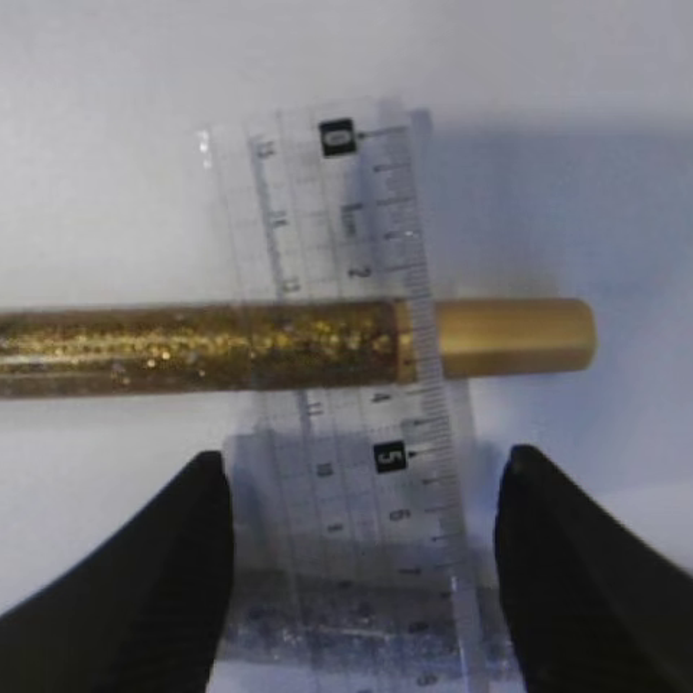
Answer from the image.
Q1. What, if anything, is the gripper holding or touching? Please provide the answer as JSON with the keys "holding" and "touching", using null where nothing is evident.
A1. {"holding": null, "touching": null}

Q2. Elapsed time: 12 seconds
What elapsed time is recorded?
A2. 12 seconds

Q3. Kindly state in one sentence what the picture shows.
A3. The picture shows a transparent ruler crossing a gold glitter tube on a pale surface, with two dark gripper fingers at the lower edges.

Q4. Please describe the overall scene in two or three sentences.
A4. A clear plastic ruler with black markings lies across a tube filled with gold glitter that has a matte gold end, on a pale surface. Two dark gripper fingers enter from the lower left and lower right corners, and a translucent, glittery band is visible near the bottom. The image is somewhat blurry, with bluish shadows on the right.

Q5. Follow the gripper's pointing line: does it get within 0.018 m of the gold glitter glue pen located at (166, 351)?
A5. No

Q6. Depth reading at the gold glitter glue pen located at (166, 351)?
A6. Roughly 0.112 m.

